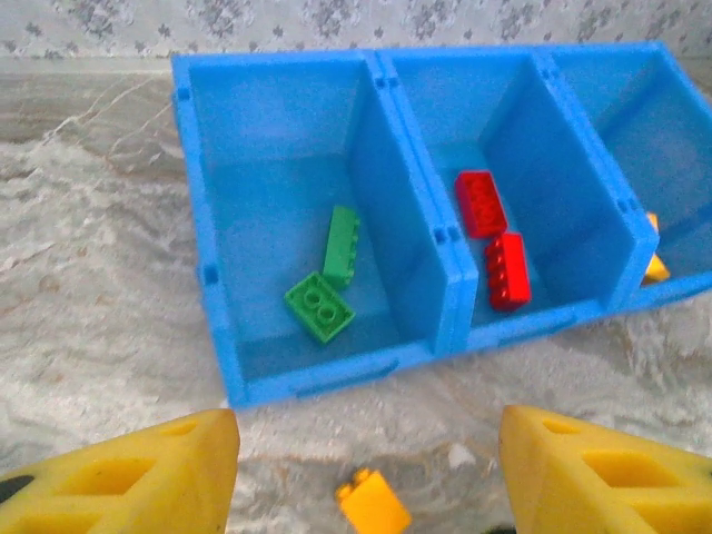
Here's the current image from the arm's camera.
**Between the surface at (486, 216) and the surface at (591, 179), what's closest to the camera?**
surface at (591, 179)

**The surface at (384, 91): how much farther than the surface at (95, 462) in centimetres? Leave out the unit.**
25.6

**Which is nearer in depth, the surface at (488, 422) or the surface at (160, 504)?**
surface at (160, 504)

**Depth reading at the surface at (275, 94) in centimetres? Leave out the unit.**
34.3

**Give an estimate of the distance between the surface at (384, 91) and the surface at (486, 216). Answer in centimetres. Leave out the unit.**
15.4

